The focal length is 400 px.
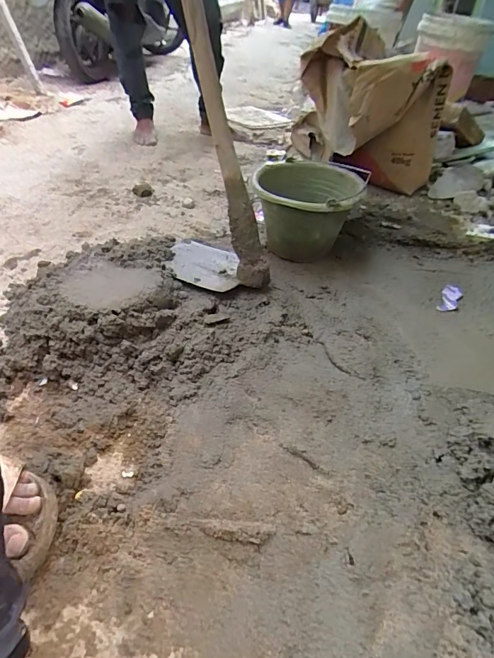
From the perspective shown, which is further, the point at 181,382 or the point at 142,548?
the point at 181,382

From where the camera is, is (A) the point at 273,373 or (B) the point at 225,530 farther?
(A) the point at 273,373

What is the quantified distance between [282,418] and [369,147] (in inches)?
31.80

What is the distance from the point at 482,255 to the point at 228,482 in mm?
875

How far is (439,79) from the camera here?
39.81 inches

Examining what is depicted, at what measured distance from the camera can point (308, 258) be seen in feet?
3.19

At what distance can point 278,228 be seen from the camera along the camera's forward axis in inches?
35.79

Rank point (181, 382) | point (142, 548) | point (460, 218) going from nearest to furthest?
point (142, 548) < point (181, 382) < point (460, 218)

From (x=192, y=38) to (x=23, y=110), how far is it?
1478mm

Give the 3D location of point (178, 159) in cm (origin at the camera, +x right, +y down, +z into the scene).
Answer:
(-25.2, -62.5, 148.6)

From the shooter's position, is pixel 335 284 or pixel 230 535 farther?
pixel 335 284

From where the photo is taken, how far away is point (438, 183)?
1.17m

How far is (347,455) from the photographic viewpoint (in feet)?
1.91

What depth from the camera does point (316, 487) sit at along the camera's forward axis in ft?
1.79

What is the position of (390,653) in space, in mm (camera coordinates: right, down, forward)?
(145, 327, 406)

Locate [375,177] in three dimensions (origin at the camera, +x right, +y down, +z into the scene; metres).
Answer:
(0.367, -0.432, 1.151)

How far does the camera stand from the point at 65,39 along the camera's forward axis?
2171 mm

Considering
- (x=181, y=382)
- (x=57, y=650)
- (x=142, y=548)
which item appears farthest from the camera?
(x=181, y=382)

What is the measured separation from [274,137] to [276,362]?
1.48 m

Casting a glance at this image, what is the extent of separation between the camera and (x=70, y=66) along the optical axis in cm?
226.6

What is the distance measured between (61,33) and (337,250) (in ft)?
6.92

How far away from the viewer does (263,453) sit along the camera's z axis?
577mm

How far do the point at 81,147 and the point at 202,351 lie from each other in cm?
110.6
